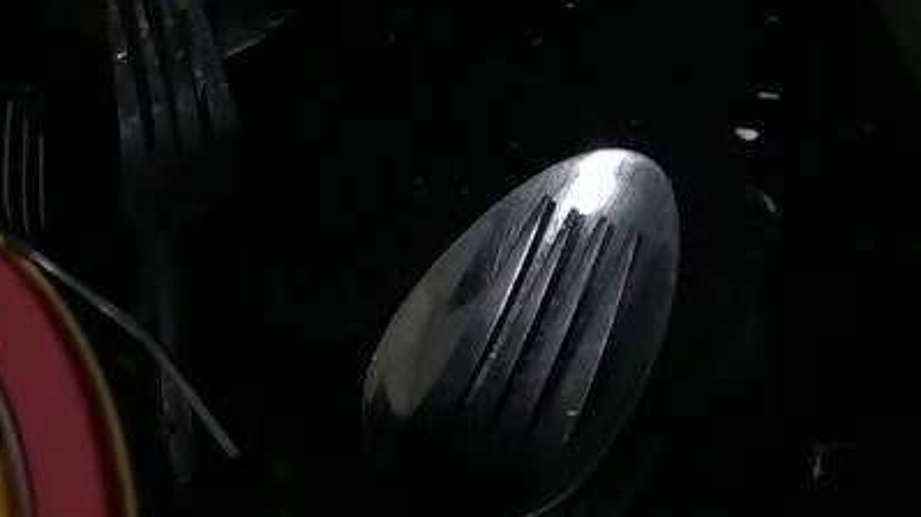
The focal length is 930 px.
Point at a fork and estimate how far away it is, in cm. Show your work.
Location: (176, 107)
Endpoints: (122, 166), (237, 155)
Size in the image = √((237 − 122)² + (166 − 155)²) = 116 px
Real size ≈ 2.4 cm
Depth = focal length × real size / size in the image = 930 × 2.4 / 116 = 19.2 cm
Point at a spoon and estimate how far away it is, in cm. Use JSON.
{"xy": [511, 368], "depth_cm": 15.6}
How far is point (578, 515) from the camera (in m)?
0.147
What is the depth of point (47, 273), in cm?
13.8
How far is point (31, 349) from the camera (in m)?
0.123
